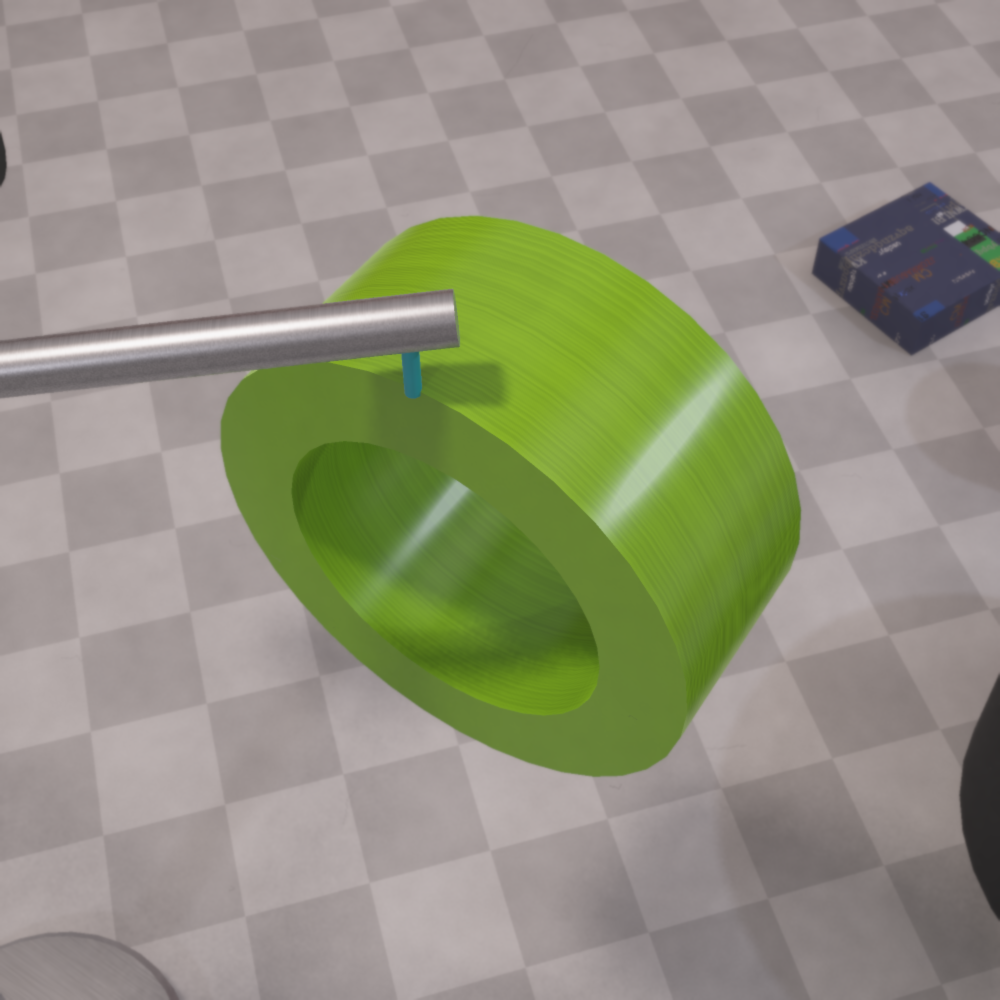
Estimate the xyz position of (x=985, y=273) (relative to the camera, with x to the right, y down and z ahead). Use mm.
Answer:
(261, -122, 767)

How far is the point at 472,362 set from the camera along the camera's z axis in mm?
251

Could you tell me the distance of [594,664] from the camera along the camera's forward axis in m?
0.307

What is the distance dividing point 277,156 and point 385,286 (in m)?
0.637

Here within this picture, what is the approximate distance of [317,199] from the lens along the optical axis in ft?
2.790

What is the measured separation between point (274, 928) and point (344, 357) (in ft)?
1.293

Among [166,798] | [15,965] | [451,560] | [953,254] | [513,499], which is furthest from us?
[953,254]

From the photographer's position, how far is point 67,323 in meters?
0.786

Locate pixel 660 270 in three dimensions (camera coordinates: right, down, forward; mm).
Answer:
(91, -130, 810)

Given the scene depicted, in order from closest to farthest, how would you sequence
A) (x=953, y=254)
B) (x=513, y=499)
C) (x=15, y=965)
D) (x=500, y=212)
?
(x=513, y=499) < (x=15, y=965) < (x=953, y=254) < (x=500, y=212)

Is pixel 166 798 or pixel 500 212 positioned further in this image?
pixel 500 212

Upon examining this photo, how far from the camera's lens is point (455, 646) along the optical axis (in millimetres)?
326

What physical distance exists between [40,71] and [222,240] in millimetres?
217

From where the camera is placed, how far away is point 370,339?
0.759 ft

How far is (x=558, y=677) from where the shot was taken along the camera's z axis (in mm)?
312

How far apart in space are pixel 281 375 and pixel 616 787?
38.0 centimetres

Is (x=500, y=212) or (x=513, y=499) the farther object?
(x=500, y=212)

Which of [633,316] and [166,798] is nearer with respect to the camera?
[633,316]

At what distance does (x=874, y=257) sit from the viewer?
2.543ft

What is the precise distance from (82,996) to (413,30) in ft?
2.174

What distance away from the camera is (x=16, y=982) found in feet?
1.783

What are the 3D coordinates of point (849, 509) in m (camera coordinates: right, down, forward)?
(0.172, 0.005, 0.702)

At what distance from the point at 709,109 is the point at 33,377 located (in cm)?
73.8
